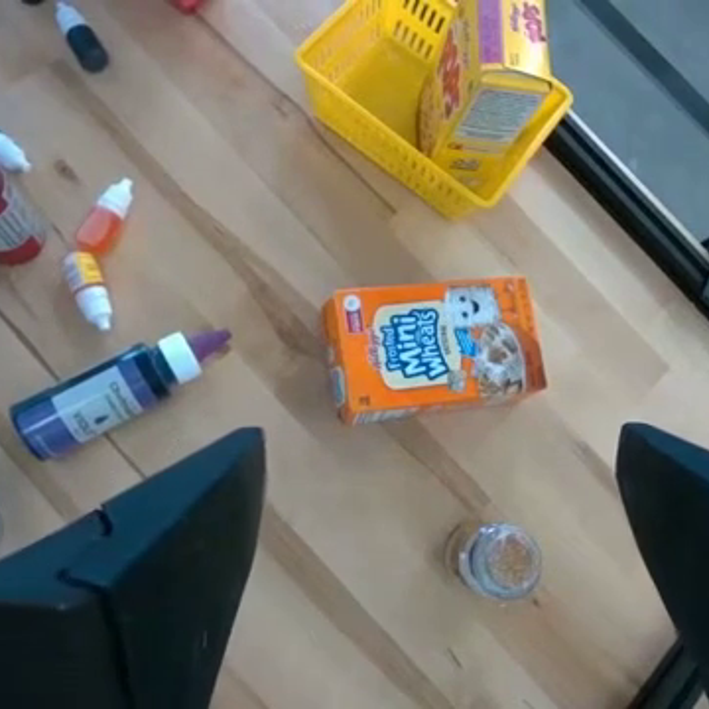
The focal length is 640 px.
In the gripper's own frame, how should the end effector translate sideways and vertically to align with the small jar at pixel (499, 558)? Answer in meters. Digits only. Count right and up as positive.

(0.043, -0.166)

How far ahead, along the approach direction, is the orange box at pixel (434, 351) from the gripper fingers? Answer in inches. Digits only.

10.0

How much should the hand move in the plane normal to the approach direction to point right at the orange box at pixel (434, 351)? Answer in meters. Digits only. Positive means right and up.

(0.011, -0.077)

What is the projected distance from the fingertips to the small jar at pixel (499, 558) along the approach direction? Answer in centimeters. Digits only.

18.0

